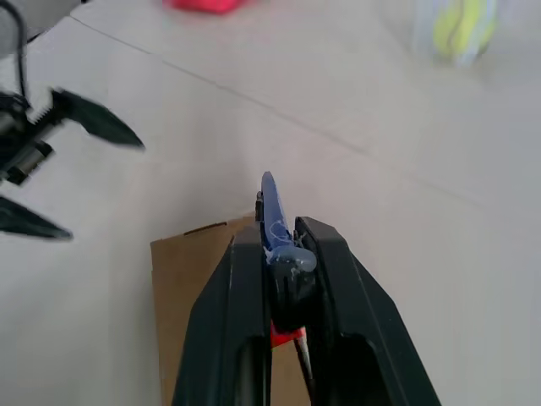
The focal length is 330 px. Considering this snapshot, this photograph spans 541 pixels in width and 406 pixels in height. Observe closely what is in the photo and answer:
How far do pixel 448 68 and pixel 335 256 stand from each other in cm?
42.8

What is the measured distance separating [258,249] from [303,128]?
0.329 meters

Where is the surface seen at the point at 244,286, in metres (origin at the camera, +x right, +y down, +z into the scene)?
(-0.004, 0.016, 0.065)

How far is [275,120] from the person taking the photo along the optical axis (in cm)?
39.9

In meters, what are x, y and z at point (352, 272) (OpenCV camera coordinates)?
(0.018, 0.014, 0.068)

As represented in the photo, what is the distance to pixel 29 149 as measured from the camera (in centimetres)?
23.5

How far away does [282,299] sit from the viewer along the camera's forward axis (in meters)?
0.068

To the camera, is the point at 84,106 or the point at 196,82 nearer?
the point at 84,106

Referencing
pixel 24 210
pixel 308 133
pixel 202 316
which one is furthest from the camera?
pixel 308 133

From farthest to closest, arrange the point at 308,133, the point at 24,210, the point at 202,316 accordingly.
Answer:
the point at 308,133 > the point at 24,210 > the point at 202,316

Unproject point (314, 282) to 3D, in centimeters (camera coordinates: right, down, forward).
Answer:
(1.0, 1.7, 7.0)

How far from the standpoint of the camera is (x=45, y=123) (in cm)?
23.8

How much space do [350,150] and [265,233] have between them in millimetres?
292

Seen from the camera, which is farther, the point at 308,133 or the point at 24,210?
the point at 308,133

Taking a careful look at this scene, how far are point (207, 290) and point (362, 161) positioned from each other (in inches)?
12.23

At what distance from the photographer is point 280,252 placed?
0.075 metres

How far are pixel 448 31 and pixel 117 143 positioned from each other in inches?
16.59

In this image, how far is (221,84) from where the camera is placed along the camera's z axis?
0.451 meters

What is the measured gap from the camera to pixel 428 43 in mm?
430

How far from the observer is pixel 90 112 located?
0.807ft

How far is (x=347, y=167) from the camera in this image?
34.7cm
